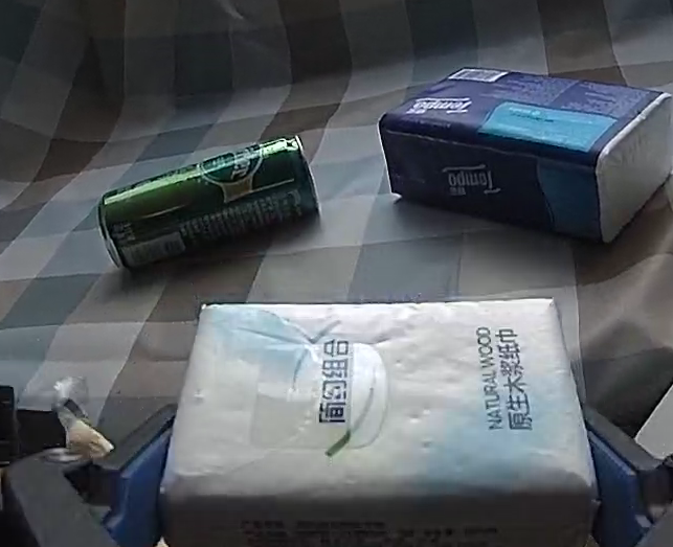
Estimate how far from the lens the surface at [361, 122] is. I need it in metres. 0.637 m
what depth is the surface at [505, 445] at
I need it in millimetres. 107 mm
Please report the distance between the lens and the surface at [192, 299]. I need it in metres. 0.471 m
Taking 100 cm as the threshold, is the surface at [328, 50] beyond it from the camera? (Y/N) N
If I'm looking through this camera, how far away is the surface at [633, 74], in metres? 0.599 m
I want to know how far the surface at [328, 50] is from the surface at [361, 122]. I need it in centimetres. 14.4 cm
